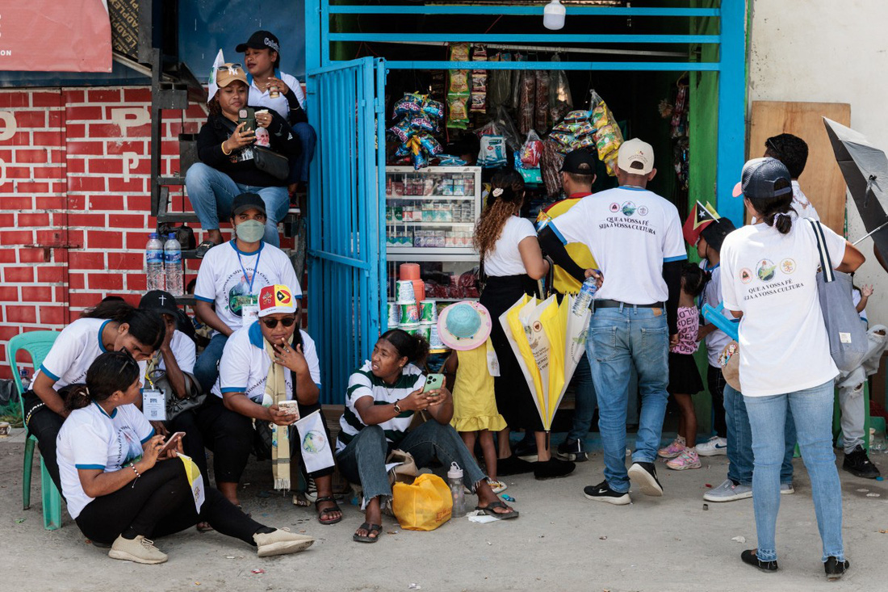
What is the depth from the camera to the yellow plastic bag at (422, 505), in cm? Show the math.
Edges: (391, 502), (452, 502)
Real size across the line of sight ≈ 31.7 cm
Size in the image = 452 − 391 = 61 px
Focal length ≈ 980 px
Distance from the camera = focal length × real size / size in the image = 980 × 31.7 / 61 = 509.3 cm
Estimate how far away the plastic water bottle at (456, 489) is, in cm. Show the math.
Edges: (453, 462), (460, 517)
Real size across the line of sight ≈ 29.9 cm
Size in the image = √((460 − 453)² + (517 − 462)²) = 55 px
Distance from the camera = focal length × real size / size in the image = 980 × 29.9 / 55 = 532.8 cm
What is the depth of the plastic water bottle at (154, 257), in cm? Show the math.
Edges: (153, 232), (155, 289)
Real size across the line of sight ≈ 36.7 cm
Size in the image = √((155 − 153)² + (289 − 232)²) = 57 px
Distance from the camera = focal length × real size / size in the image = 980 × 36.7 / 57 = 631.0 cm
